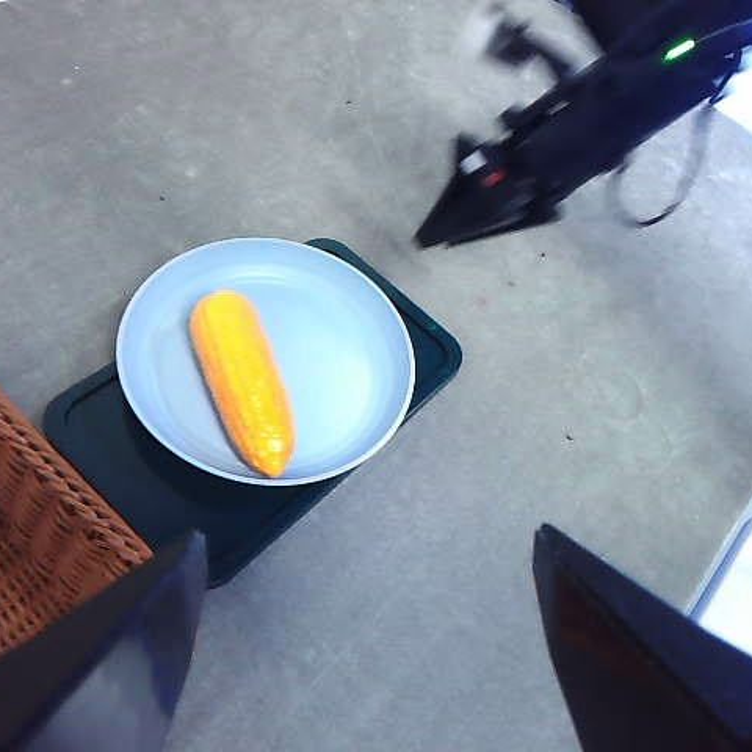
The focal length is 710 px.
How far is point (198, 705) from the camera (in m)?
0.391
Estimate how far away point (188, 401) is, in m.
0.483
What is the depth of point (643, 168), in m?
0.761
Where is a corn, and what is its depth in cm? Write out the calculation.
Position in the image: (232, 351)
Endpoints: (211, 397), (278, 372)
Apparent size = sqrt((278 - 211)**2 + (397 - 372)**2) = 72 px
Actual size ~ 4.6 cm
Distance from the camera = focal length * actual size / apparent size = 710 * 4.6 / 72 = 45.4 cm
